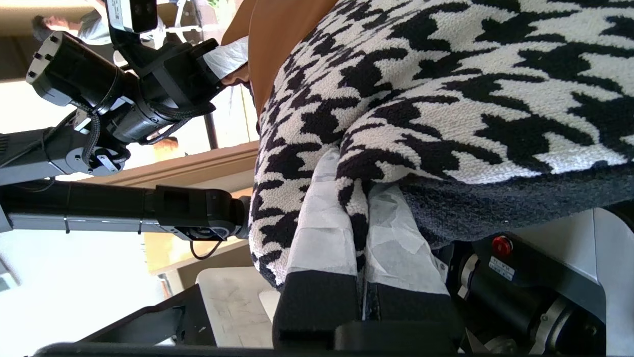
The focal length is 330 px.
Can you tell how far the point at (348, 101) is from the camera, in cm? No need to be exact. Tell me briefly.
From where the picture was taken, the point at (348, 101) is about 14 centimeters away.
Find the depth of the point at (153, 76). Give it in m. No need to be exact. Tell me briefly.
The point at (153, 76) appears at a camera distance of 0.37 meters.
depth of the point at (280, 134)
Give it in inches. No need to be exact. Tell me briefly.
In this image, the depth of the point at (280, 134) is roughly 6 inches.
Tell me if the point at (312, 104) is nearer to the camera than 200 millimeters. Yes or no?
Yes.
